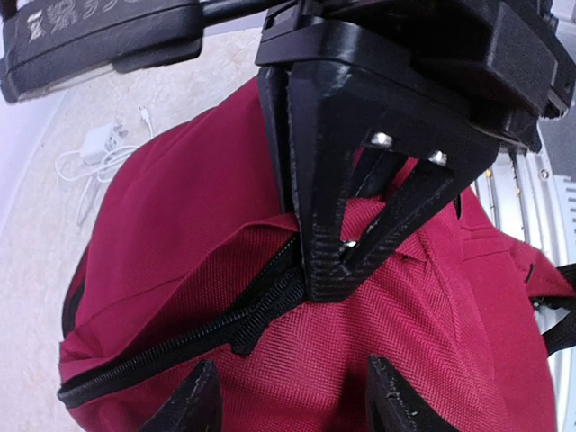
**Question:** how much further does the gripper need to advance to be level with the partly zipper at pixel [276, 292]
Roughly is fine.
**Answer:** 0.02 m.

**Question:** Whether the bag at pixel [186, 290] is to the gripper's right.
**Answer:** nope

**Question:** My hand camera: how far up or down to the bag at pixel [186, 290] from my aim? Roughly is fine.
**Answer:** I'd say 0.02 m up.

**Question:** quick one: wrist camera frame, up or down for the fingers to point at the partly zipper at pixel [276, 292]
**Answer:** Direction: up.

